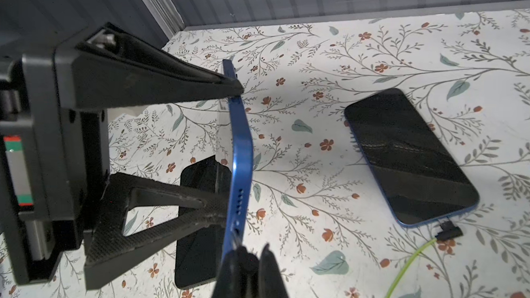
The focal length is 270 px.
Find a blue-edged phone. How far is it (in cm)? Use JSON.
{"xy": [428, 190], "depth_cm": 25.2}
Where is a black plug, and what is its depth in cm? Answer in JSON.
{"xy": [449, 231], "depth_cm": 22.7}
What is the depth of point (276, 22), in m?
0.572
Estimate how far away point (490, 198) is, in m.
0.236
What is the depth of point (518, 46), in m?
0.315
